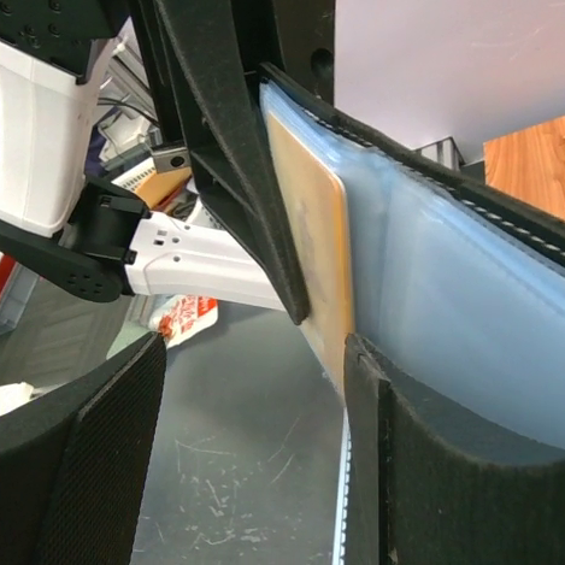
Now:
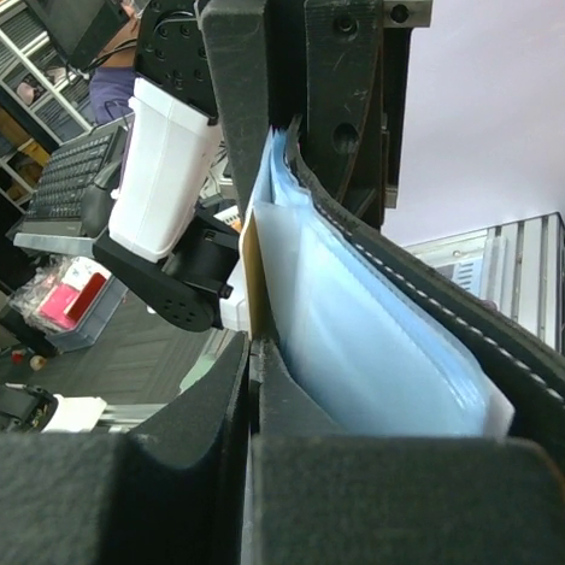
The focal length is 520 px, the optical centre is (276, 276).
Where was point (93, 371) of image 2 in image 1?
[20, 356]
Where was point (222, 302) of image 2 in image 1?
[128, 269]
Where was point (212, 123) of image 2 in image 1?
[81, 82]
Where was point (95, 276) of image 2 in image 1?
[4, 257]
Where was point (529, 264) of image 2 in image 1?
hidden
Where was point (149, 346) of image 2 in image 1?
[75, 321]
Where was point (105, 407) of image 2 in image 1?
[32, 391]
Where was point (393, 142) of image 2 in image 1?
moved
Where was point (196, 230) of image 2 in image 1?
[91, 197]
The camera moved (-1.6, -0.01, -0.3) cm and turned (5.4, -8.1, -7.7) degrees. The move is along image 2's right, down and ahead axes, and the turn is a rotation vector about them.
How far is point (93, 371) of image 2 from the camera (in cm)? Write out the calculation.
In image 1: (20, 356)
Lens distortion: small
Without the rotation = (20, 356) rotated by (-5.4, 8.1, 7.7) degrees = (92, 372)
Parallax in x = 92 - 93 = -1 px, too small to triangulate
Estimated depth ≈ 318.8 cm
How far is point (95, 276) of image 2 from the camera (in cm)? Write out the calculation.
In image 1: (4, 257)
Lens distortion: small
Without the rotation = (4, 257) rotated by (-5.4, 8.1, 7.7) degrees = (93, 276)
Parallax in x = 93 - 95 = -2 px, too small to triangulate
Estimated depth ≈ 360.3 cm
